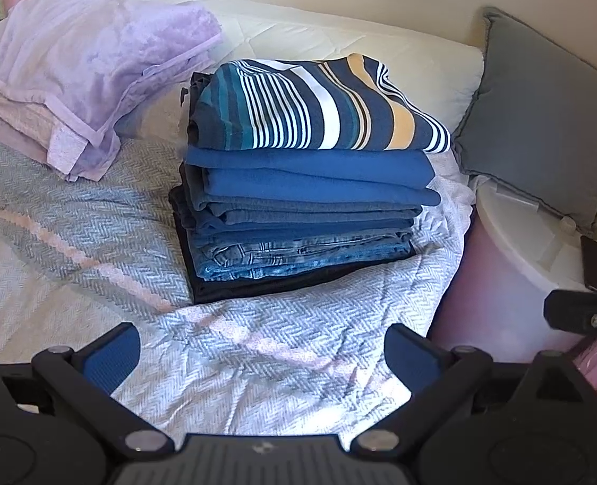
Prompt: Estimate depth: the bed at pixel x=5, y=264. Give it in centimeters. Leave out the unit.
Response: 55.1

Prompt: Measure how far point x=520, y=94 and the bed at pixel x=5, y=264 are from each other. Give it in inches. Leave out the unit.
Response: 46.3

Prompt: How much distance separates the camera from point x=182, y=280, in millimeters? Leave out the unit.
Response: 574

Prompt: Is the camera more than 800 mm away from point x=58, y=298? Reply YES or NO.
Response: NO

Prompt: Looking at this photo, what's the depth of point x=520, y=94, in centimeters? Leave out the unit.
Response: 82.5

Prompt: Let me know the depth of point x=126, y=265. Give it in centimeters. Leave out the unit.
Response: 58.0

